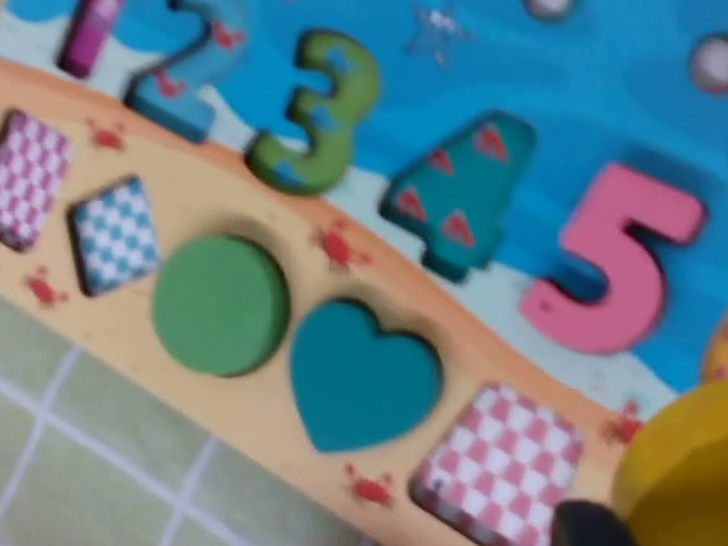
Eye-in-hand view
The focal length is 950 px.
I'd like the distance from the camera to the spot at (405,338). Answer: The camera is 21.9 centimetres from the spot at (405,338).
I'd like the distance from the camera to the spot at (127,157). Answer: The camera is 25.3 centimetres from the spot at (127,157).
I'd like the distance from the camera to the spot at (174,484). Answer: The camera is 24.8 centimetres from the spot at (174,484).
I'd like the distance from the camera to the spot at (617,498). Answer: The camera is 11.5 centimetres from the spot at (617,498).
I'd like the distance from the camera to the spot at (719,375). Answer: The camera is 20.1 centimetres from the spot at (719,375).
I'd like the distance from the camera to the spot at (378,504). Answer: The camera is 22.6 centimetres from the spot at (378,504).
